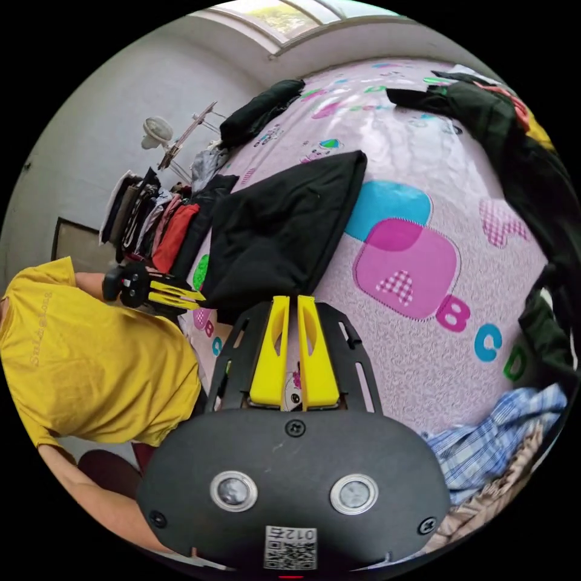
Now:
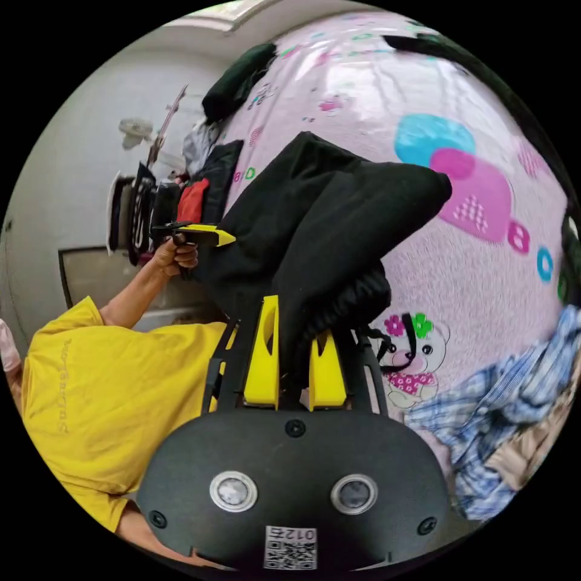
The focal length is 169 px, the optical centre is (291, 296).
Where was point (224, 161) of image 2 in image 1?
[217, 193]
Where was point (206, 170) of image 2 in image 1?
[202, 194]
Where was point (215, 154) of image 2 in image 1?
[214, 182]
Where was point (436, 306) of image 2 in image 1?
hidden
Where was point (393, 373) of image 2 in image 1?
hidden
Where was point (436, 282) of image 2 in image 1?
hidden
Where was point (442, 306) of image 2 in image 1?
hidden
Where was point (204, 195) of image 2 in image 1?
[192, 220]
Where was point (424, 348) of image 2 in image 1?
hidden
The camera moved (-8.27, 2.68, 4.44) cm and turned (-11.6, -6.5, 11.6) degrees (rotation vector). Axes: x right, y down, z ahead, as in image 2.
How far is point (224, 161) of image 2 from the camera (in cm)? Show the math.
In image 1: (217, 193)
Lens distortion: too large to triangulate
Estimated depth ≈ 47.2 cm
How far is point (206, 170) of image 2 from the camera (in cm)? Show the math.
In image 1: (202, 194)
Lens distortion: too large to triangulate
Estimated depth ≈ 56.3 cm
